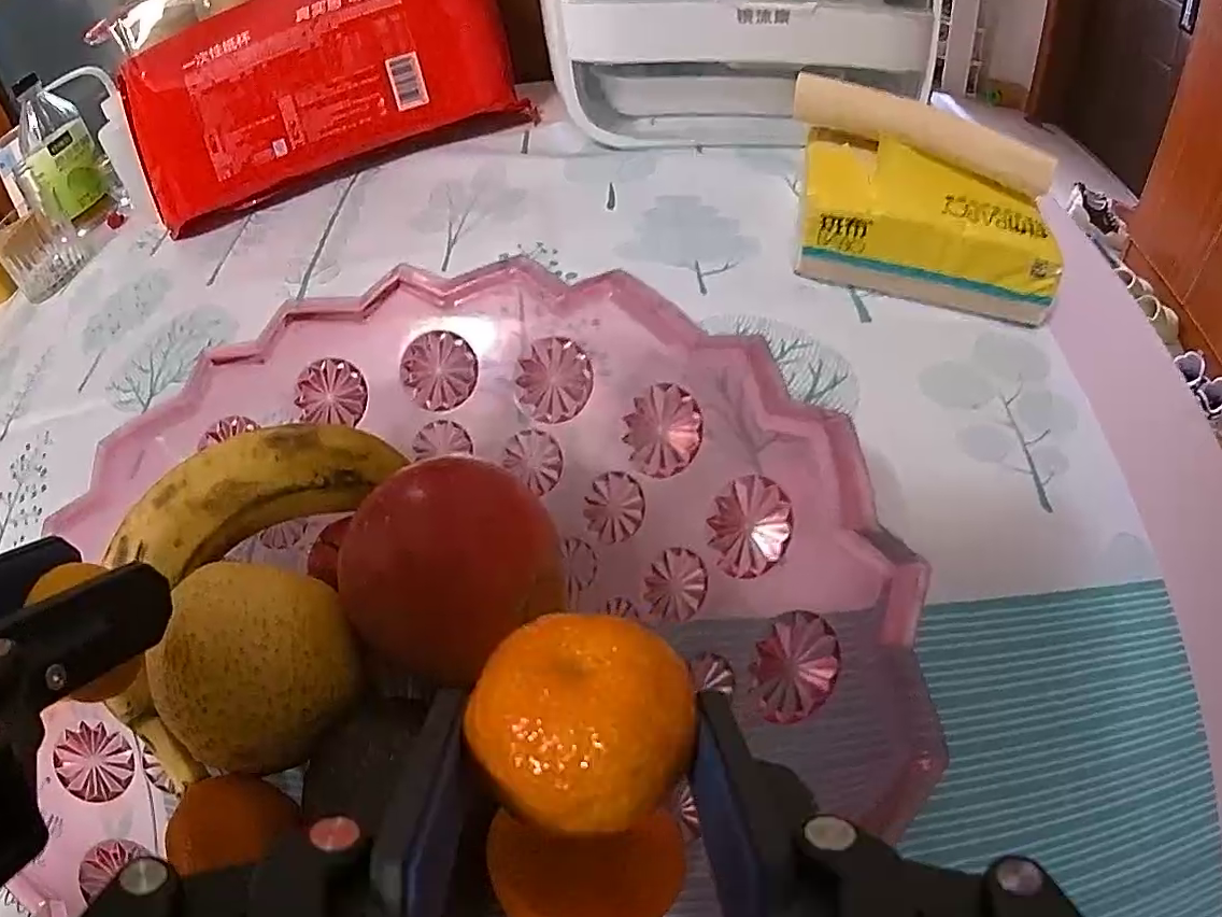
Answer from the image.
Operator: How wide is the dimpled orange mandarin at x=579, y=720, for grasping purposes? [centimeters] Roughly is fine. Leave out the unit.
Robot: 4
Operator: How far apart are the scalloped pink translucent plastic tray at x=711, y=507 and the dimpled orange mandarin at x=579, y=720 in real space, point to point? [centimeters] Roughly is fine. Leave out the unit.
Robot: 11
